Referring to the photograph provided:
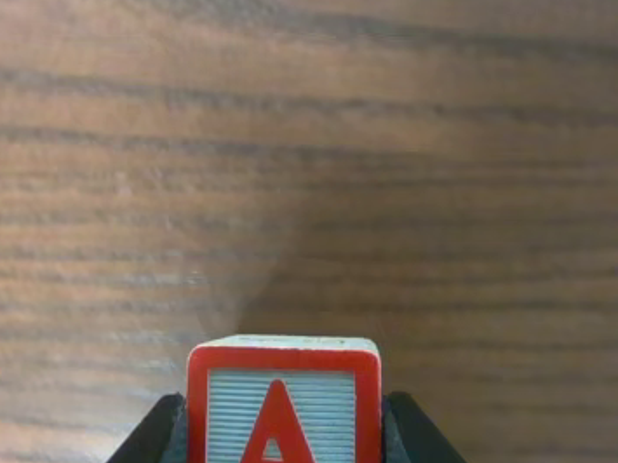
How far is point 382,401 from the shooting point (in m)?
0.082

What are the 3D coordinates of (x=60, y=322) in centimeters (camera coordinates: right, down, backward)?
(-5.4, 2.0, -12.0)

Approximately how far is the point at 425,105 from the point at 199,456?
82mm

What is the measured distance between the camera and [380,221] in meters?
0.118

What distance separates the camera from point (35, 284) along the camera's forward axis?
12.1 cm

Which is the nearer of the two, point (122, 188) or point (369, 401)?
point (369, 401)

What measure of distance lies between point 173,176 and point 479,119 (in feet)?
0.217

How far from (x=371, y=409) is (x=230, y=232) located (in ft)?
0.174

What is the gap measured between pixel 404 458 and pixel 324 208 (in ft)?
0.194

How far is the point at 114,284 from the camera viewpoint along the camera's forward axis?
120mm

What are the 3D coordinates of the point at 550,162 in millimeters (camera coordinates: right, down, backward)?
(49, -14, -117)

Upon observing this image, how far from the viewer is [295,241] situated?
0.119 m

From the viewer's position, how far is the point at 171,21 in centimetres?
12.7

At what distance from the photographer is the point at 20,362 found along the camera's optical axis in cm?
11.9

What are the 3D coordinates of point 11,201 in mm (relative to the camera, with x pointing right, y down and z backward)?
(-68, -7, -124)

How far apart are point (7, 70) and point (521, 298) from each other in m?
0.125

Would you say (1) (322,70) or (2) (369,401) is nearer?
(2) (369,401)

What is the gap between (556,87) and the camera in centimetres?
11.9

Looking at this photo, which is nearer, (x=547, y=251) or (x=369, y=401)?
(x=369, y=401)

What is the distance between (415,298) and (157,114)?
0.069 m

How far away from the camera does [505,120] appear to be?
119 mm
